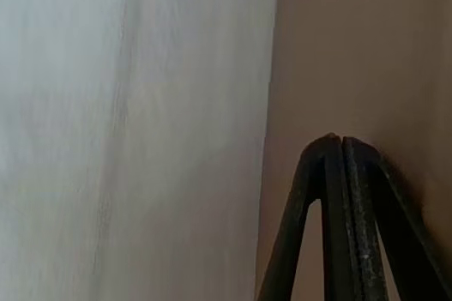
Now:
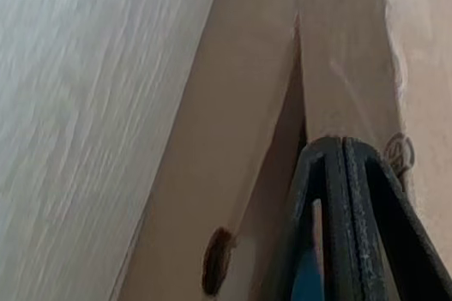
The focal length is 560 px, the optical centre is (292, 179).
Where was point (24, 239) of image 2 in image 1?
out of view
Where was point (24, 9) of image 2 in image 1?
out of view
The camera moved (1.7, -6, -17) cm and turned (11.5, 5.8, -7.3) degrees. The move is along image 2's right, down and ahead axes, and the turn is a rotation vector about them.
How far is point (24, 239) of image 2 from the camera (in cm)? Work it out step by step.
In image 1: out of view, so can't triangulate
Depth ~ 33.2 cm
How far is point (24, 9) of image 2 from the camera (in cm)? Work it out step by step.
In image 1: out of view, so can't triangulate
Depth ~ 28.9 cm
